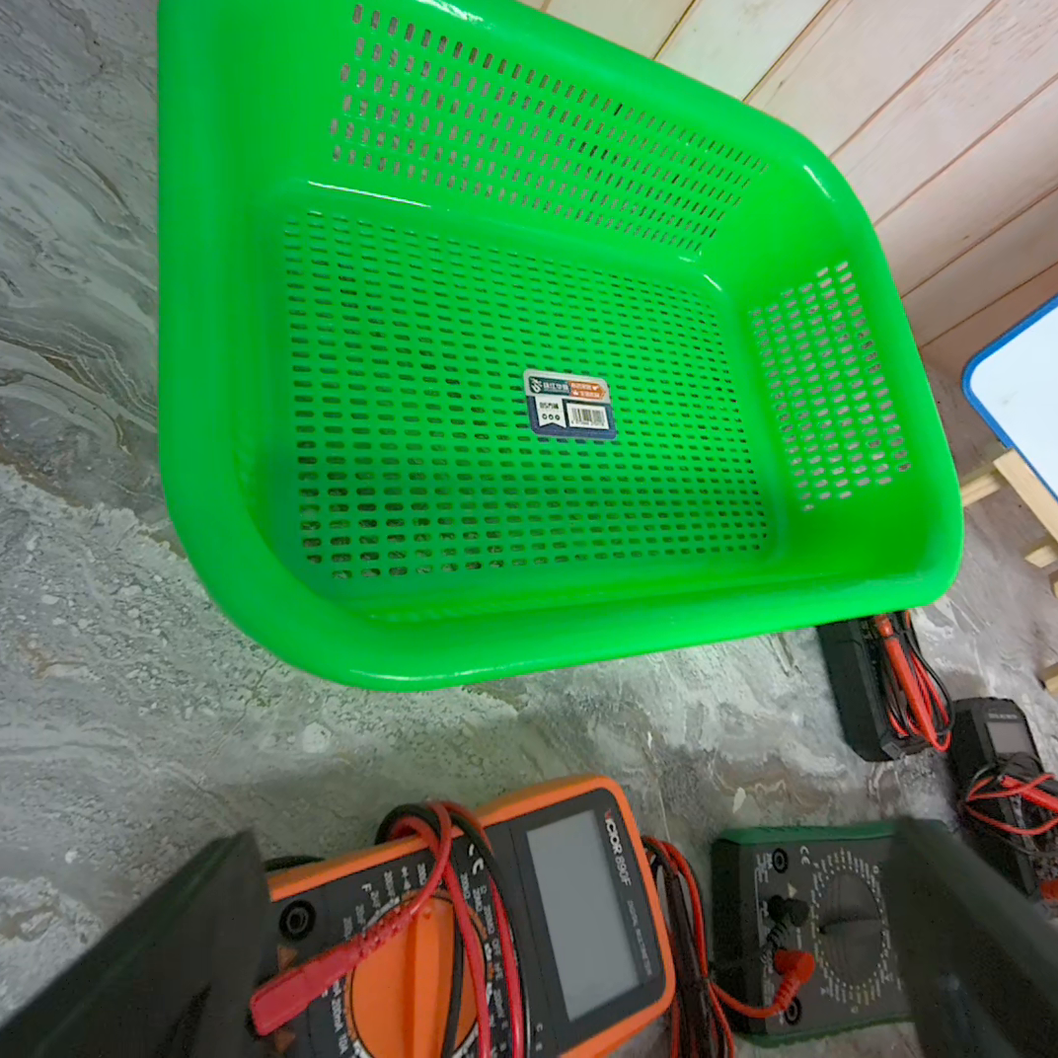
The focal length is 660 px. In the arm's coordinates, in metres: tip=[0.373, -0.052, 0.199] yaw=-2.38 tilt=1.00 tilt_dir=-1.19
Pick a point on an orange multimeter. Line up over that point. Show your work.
Orange multimeter: pixel (574, 882)
Spot straight below the gripper: (313, 824)
Error right in the image ≈ 0.086 m
Error up in the image ≈ -0.018 m
Image right, in the arm's axes = (cos(yaw), sin(yaw)) = (cos(-2.38), sin(-2.38)) = (-0.724, -0.690)
Image up, in the arm's axes = (-sin(yaw), cos(yaw)) = (0.690, -0.724)
Move = error right × image right + error up × image up = 0.086 × (-0.724, -0.690) + (-0.018) × (0.690, -0.724) = (-0.075, -0.046) m
New position = tip + move = (0.373, -0.052) + (-0.075, -0.046) = (0.298, -0.098) m
Distance to move = √((-0.075)² + (-0.046)²) = 0.088 m
Lined up before moving (within 0.02 m)? 0.088 ≥ 0.02, so no
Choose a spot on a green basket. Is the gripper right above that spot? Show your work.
Green basket: pixel (463, 200)
Spot straight below the gripper: (313, 824)
Error right in the image ≈ 0.028 m
Error up in the image ≈ 0.277 m
Image right, in the arm's axes = (cos(yaw), sin(yaw)) = (cos(-2.38), sin(-2.38)) = (-0.724, -0.690)
Image up, in the arm's axes = (-sin(yaw), cos(yaw)) = (0.690, -0.724)
Move = error right × image right + error up × image up = 0.028 × (-0.724, -0.690) + 0.277 × (0.690, -0.724) = (0.171, -0.220) m
New position = tip + move = (0.373, -0.052) + (0.171, -0.220) = (0.544, -0.272) m
Distance to move = √(0.171² + (-0.220)²) = 0.279 m
Lined up (within 0.02 m)? 0.279 ≥ 0.02, so no
